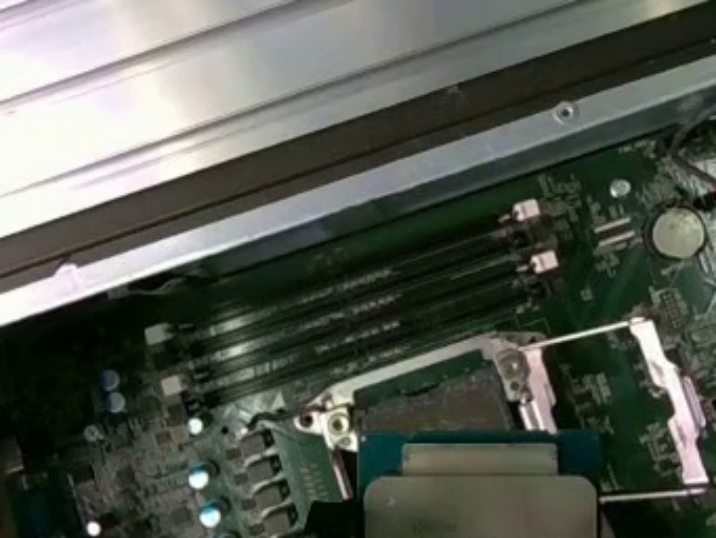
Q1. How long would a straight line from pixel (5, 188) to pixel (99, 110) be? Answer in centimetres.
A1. ~5.2 centimetres

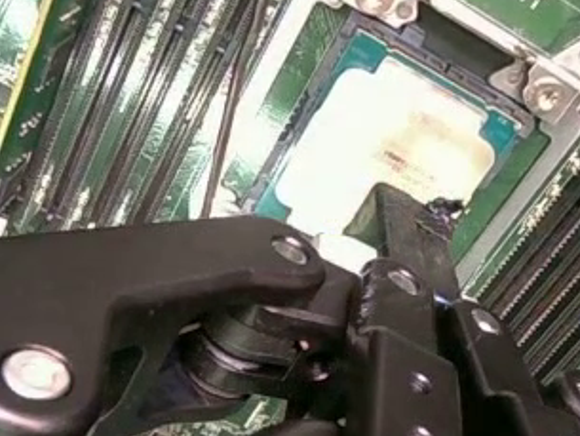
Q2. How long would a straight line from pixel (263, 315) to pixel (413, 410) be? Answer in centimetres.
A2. ~2.8 centimetres

